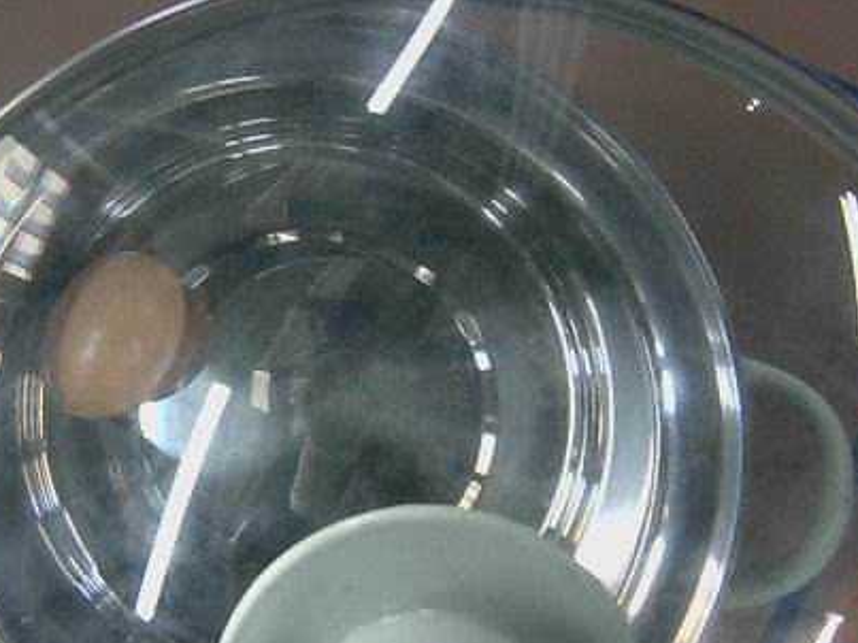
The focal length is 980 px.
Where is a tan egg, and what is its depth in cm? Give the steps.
Location: (116, 333)
Endpoints: (106, 416), (127, 251)
Apparent size = sqrt((127 - 106)^2 + (416 - 251)^2) = 166 px
Actual size ≈ 4.4 cm
Distance = focal length * actual size / apparent size = 980 * 4.4 / 166 = 26.0 cm
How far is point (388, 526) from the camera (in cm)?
15.9
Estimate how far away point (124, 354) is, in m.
0.26
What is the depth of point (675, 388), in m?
0.28
